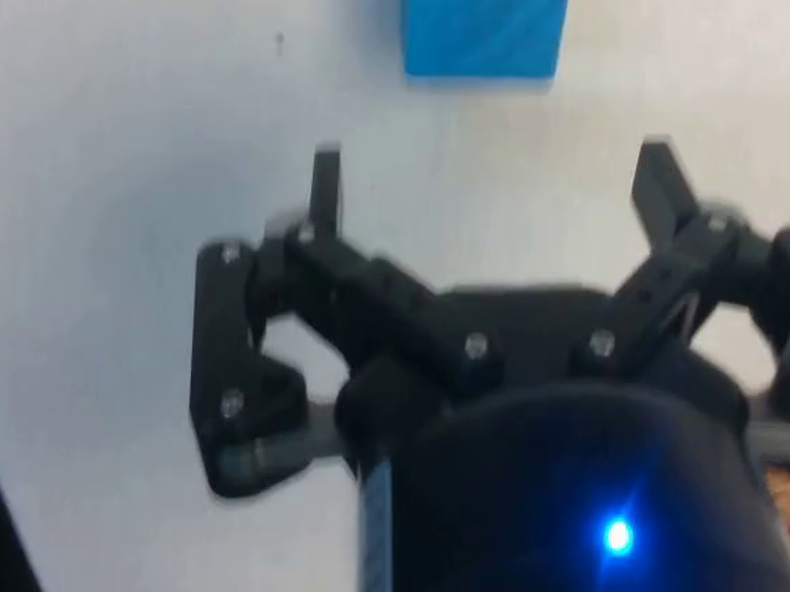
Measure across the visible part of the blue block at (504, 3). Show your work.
Actual size ≈ 5.0 cm
Endpoints: (403, 3), (566, 3)
Apparent size = 566 - 403 = 163 px
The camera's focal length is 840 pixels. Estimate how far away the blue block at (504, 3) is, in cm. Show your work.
Depth = focal length · actual size / apparent size = 840 · 5.0 / 163 = 25.8 cm
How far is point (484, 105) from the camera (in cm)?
33.1
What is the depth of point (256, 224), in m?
0.362
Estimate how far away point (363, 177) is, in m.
0.349
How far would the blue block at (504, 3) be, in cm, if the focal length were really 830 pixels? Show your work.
Depth = focal length · actual size / apparent size = 830 · 5.0 / 163 = 25.5 cm
